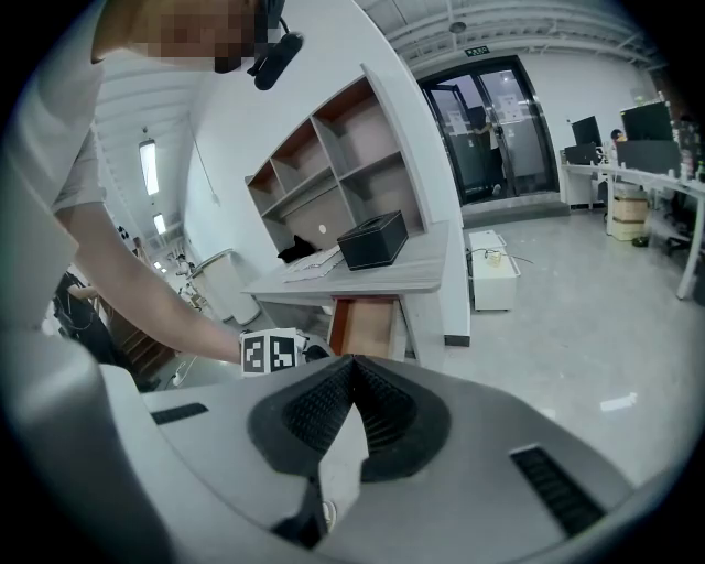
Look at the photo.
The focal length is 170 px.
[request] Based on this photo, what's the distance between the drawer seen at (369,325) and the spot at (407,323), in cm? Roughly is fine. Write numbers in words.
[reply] eleven centimetres
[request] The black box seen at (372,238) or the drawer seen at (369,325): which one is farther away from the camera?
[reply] the drawer
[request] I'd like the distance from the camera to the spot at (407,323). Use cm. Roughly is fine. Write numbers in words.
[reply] thirty-eight centimetres
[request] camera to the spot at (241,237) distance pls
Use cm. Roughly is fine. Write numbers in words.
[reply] one hundred forty-nine centimetres
